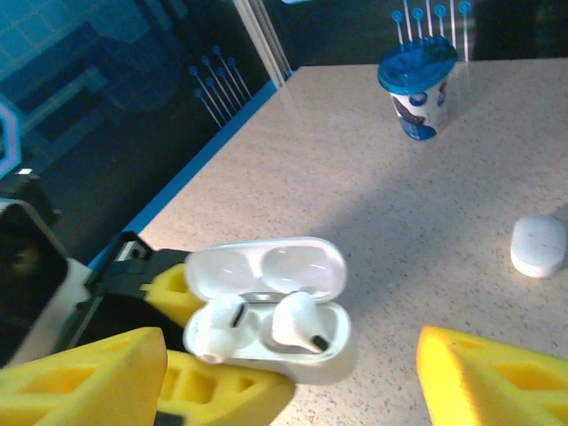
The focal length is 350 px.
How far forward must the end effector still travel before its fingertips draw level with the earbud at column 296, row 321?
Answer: 0.014 m.
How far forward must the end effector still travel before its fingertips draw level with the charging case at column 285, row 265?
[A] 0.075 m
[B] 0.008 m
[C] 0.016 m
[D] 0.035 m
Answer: D
